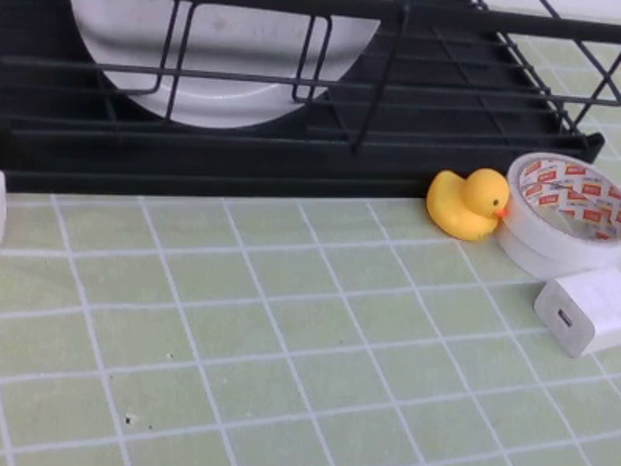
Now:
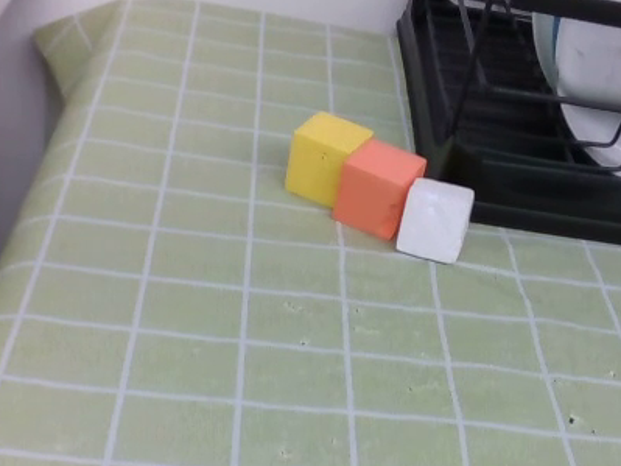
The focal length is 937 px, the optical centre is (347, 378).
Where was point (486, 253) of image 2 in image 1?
[34, 232]
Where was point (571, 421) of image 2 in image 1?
[128, 421]
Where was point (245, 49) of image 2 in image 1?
out of view
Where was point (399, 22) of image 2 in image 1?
out of view
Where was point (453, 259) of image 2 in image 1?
out of view
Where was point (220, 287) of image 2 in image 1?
out of view
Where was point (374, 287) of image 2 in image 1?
out of view
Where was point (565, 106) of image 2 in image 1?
[98, 58]
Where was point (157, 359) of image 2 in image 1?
out of view
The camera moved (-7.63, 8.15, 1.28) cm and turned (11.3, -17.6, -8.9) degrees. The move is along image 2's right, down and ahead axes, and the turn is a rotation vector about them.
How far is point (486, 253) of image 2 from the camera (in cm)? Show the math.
In image 1: (34, 232)
Lens distortion: small
With the camera's turn undone = (34, 232) rotated by (-11.3, 17.6, 8.9) degrees = (345, 399)
Disparity in y = 399 - 253 = 146 px
Pixels from centre = 399 - 378 = 21 px
Depth = (focal length × move down - pixels from centre × move ahead) / disparity = (937 × 8.15 - 21 × 1.28) / 146 = (7636.55 - 26.88) / 146 = 7609.67 / 146 = 52.1 cm
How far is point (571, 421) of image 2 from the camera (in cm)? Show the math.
In image 1: (128, 421)
Lens distortion: small
With the camera's turn undone = (128, 421) rotated by (-11.3, 17.6, 8.9) degrees = (399, 595)
Disparity in y = 595 - 421 = 174 px
Pixels from centre = 595 - 378 = 217 px
Depth = (focal length × move down - pixels from centre × move ahead) / disparity = (937 × 8.15 - 217 × 1.28) / 174 = (7636.55 - 277.76) / 174 = 7358.79 / 174 = 42.3 cm
